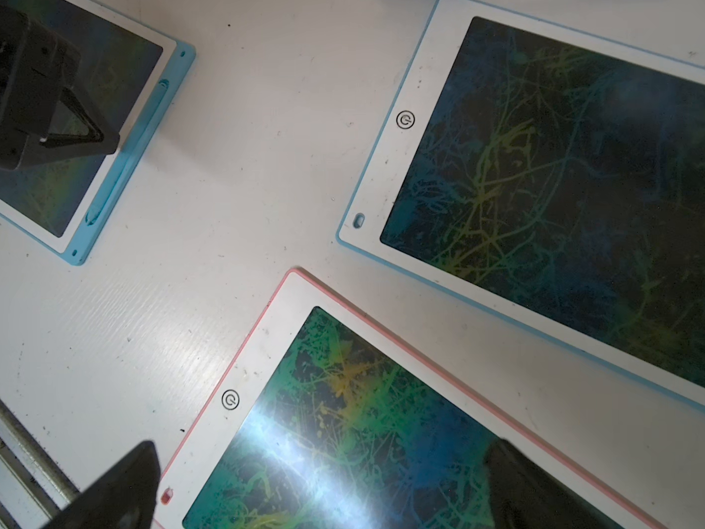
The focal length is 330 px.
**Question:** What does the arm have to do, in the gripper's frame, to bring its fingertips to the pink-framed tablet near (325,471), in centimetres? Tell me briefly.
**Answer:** 0.7cm right, 11.3cm down and 7.6cm forward from the fingertips.

